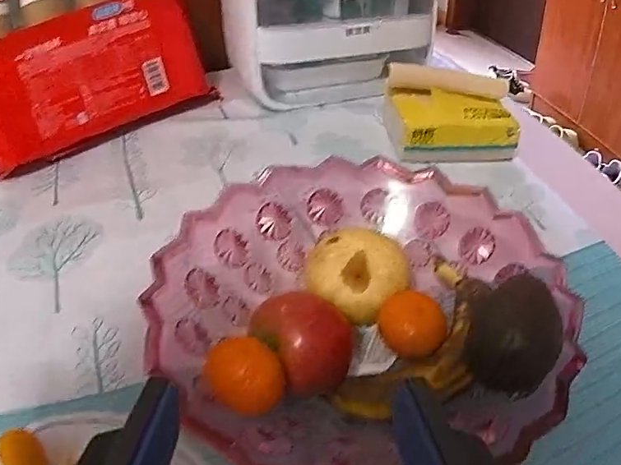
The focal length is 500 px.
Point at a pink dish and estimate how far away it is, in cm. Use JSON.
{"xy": [235, 252], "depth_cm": 36.4}
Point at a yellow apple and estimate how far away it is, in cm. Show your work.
Position in the image: (354, 267)
Endpoints: (317, 242), (392, 294)
Span in the image = √((392 - 317)² + (294 - 242)²) = 91 px
Real span ≈ 6.1 cm
Distance from the camera = focal length × real span / span in the image = 500 × 6.1 / 91 = 33.5 cm
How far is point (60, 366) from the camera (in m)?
0.341
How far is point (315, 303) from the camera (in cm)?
29.3
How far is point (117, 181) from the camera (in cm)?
50.8
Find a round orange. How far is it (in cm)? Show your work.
Position in the image: (414, 327)
Endpoints: (390, 297), (434, 351)
Span in the image = √((434 - 390)² + (351 - 297)²) = 70 px
Real span ≈ 4.4 cm
Distance from the camera = focal length × real span / span in the image = 500 × 4.4 / 70 = 31.4 cm
